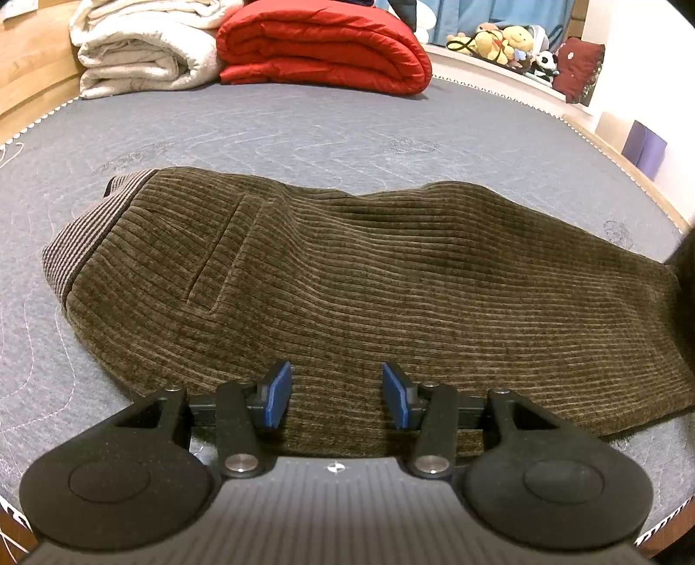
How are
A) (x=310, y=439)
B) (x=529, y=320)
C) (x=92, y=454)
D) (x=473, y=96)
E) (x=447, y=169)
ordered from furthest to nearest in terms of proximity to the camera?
(x=473, y=96), (x=447, y=169), (x=529, y=320), (x=310, y=439), (x=92, y=454)

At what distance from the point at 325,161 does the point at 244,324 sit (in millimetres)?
307

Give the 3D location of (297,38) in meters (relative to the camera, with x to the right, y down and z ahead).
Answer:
(-0.109, -0.646, 0.643)

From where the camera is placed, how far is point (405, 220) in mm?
258

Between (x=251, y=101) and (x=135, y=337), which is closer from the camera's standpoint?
(x=135, y=337)

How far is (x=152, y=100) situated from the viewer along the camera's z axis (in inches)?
25.39

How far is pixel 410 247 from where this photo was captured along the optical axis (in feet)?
0.811

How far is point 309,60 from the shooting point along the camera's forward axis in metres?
0.709

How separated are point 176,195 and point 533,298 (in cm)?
27.1

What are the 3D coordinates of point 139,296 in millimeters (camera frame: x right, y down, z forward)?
(-121, 4, 167)

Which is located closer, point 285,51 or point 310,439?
point 310,439

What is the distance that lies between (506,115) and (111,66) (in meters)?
1.305

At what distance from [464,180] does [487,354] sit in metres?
0.322

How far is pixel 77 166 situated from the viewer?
376 millimetres

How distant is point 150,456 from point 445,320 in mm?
192

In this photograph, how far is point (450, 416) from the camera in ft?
0.262

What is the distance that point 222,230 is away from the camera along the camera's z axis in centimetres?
20.0

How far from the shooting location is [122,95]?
2.357 ft

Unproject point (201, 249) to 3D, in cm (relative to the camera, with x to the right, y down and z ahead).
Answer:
(-8.8, -2.5, 19.1)

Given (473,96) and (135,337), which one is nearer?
(135,337)

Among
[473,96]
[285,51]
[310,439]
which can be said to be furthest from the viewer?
[473,96]

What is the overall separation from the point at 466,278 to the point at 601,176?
822 millimetres

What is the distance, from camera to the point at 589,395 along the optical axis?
0.526ft
